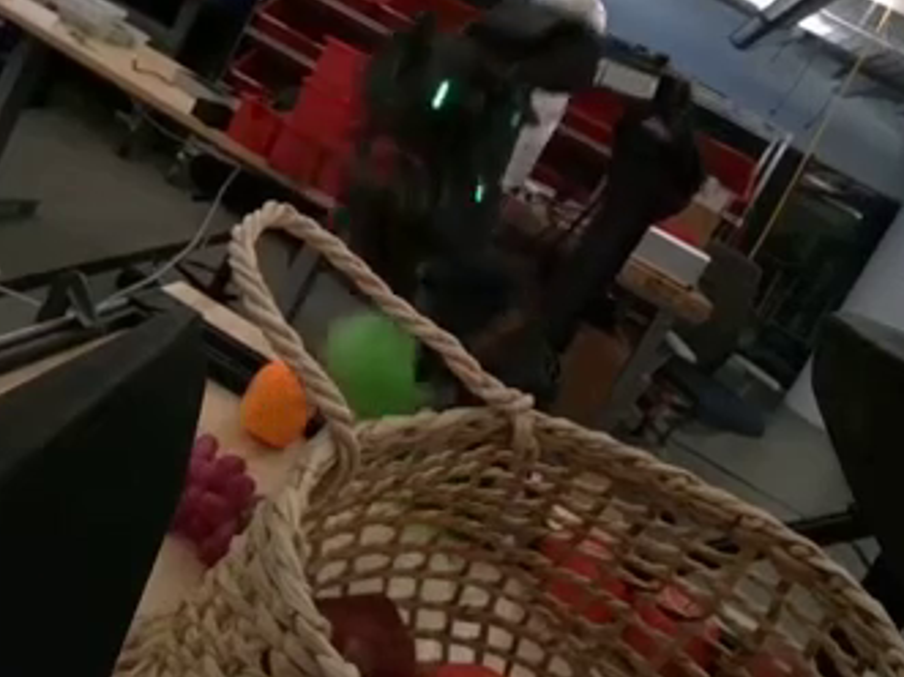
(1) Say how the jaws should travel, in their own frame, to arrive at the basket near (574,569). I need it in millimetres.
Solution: right by 56 / down by 275 / forward by 267
